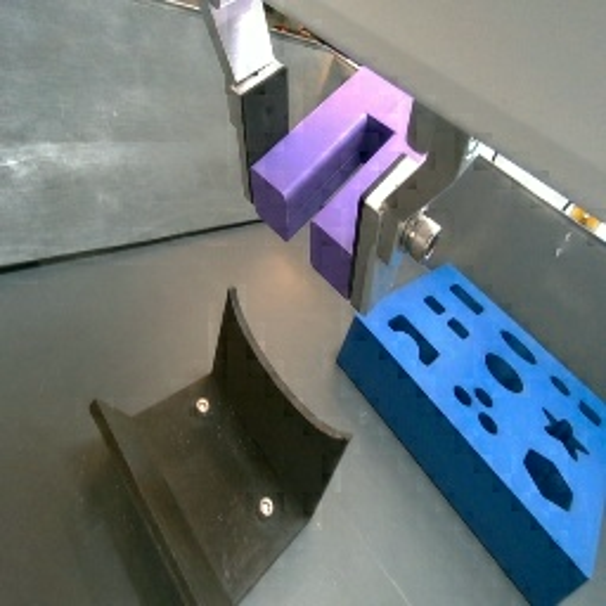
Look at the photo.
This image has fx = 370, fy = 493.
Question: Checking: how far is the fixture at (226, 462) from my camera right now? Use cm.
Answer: 26.6cm

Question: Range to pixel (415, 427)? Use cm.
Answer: 33.4cm

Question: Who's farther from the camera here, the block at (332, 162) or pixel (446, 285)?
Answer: pixel (446, 285)

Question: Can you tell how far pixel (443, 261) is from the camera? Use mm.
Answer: 597mm

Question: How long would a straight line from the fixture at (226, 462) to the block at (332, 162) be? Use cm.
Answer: 18.4cm

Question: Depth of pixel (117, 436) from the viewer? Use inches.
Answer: 8.7in

